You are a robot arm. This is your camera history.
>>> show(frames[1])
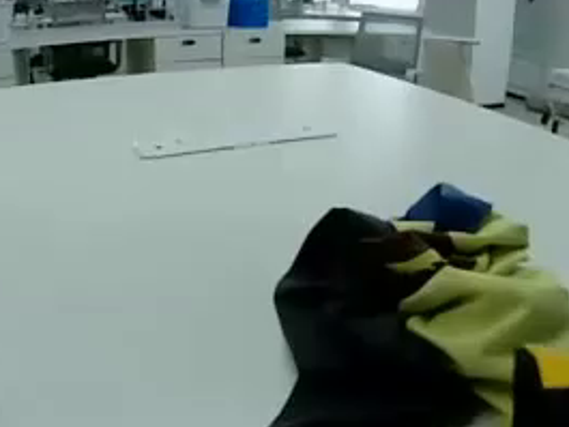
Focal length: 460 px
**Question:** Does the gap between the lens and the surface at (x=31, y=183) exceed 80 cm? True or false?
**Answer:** false

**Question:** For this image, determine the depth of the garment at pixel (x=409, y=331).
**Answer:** Depth: 25.1 cm.

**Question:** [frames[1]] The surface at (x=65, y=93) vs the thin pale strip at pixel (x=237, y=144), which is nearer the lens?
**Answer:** The thin pale strip at pixel (x=237, y=144) is the nearer one.

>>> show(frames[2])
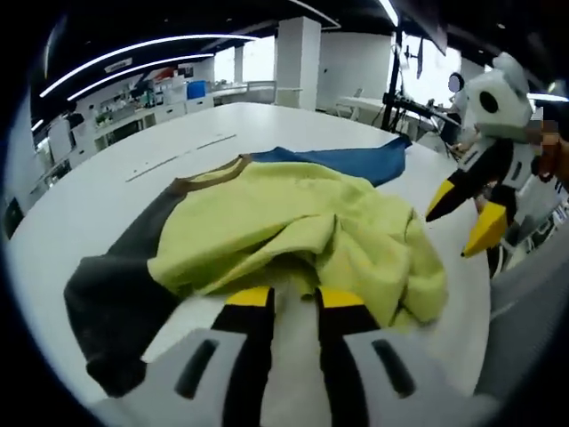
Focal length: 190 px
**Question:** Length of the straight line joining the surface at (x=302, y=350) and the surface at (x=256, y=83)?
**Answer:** Somewhere around 299.1 cm.

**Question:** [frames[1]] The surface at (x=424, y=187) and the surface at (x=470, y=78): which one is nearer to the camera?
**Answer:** The nearer one is the surface at (x=424, y=187).

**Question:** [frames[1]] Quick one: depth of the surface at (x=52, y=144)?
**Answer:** Close to 58.1 cm.

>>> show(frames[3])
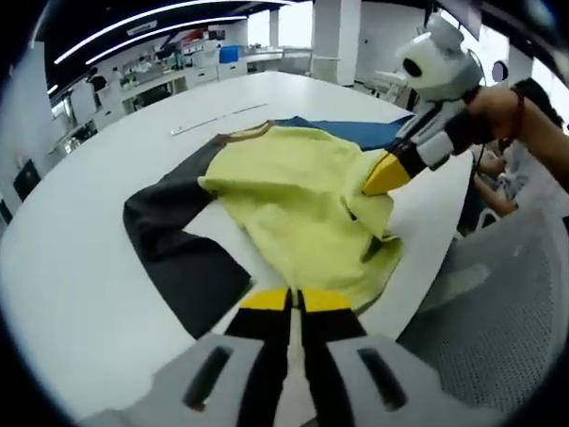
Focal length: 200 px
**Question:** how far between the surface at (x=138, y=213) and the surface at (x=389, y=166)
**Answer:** Roughly 30.9 cm in a straight line.

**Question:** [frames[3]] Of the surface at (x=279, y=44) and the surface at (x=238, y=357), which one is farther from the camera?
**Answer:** The farther one is the surface at (x=279, y=44).

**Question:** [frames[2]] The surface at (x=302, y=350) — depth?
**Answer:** Close to 9.9 cm.

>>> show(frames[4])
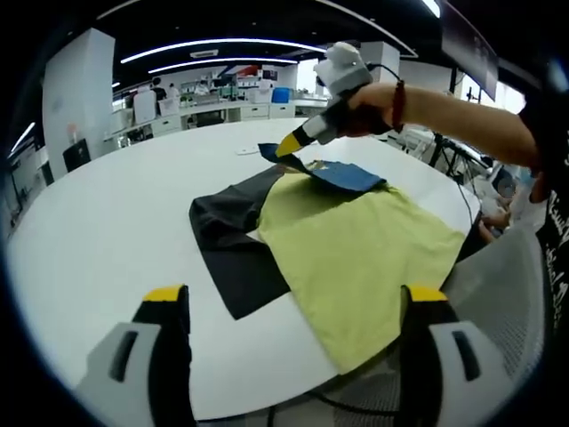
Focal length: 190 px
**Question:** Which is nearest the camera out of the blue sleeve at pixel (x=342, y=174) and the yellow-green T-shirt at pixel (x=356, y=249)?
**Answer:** The yellow-green T-shirt is the nearer one.

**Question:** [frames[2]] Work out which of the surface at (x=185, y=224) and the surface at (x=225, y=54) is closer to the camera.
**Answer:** That would be the surface at (x=185, y=224).

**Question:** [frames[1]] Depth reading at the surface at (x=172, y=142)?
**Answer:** Roughly 60.5 cm.

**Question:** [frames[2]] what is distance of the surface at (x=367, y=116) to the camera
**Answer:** Approximately 199.1 cm.

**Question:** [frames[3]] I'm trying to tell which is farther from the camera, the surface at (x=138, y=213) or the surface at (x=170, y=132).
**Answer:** The surface at (x=170, y=132) is further away.

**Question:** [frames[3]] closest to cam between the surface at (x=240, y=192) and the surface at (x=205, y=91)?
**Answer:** The closer one is the surface at (x=240, y=192).

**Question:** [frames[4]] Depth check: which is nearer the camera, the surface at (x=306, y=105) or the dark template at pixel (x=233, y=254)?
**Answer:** The dark template at pixel (x=233, y=254) is nearer.

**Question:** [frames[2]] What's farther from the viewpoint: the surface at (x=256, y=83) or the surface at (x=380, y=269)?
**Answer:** The surface at (x=256, y=83) is more distant.

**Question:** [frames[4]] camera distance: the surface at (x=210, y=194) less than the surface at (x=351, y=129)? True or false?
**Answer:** false

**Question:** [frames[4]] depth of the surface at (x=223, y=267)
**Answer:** 22.9 cm from the camera.

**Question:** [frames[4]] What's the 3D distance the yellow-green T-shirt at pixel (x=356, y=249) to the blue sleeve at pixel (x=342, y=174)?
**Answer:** Looks like 25.1 cm.

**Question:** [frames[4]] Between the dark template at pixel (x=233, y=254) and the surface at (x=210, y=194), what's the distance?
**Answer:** Somewhere around 17.5 cm.

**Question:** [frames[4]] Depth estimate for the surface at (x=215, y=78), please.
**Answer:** That's 472.0 cm.

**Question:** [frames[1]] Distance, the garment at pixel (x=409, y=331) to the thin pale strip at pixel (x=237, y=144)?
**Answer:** They're about 41.7 cm apart.

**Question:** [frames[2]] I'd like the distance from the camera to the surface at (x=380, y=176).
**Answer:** Roughly 28.6 cm.

